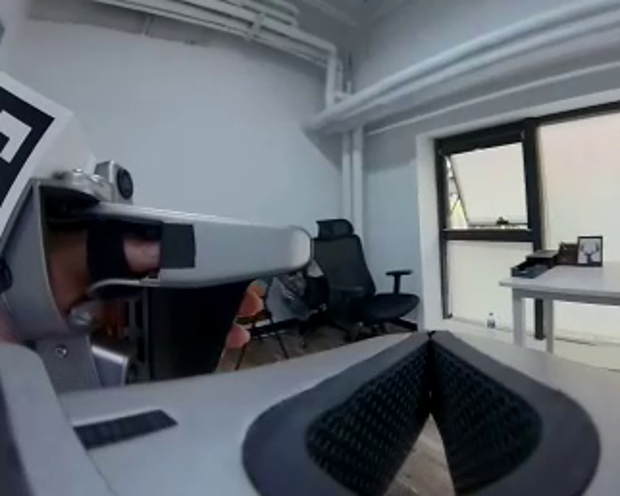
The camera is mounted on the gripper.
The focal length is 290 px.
- depth reading for the point at (x=314, y=222): 3.00 m.
- depth reading for the point at (x=341, y=8): 2.45 m.
- depth reading for the point at (x=299, y=135): 2.88 m.
